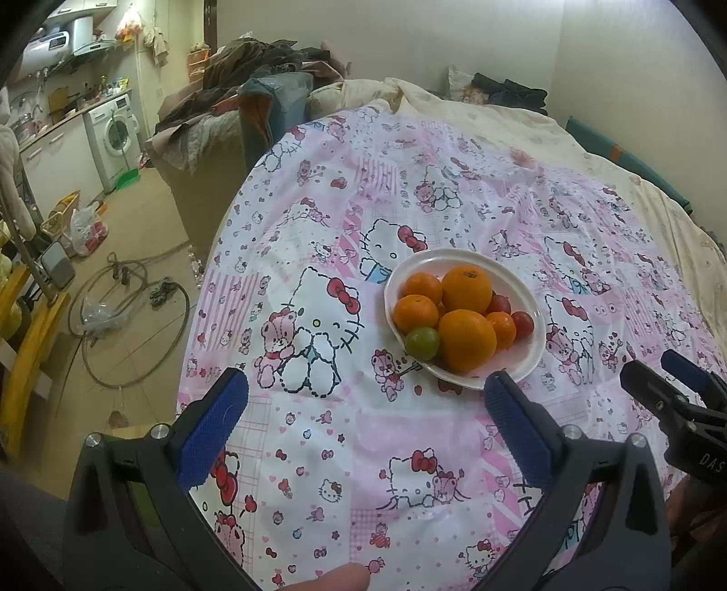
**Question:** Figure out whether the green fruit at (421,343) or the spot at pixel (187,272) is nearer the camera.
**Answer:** green fruit at (421,343)

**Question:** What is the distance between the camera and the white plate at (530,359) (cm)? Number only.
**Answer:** 26.0

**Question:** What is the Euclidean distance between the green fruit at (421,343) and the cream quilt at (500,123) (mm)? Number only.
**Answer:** 1261

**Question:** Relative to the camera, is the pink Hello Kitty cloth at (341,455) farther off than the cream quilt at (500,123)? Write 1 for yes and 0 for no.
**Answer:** 0

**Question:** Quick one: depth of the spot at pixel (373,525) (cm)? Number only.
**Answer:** 15.7

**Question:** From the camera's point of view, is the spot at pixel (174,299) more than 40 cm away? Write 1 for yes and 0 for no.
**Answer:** 1

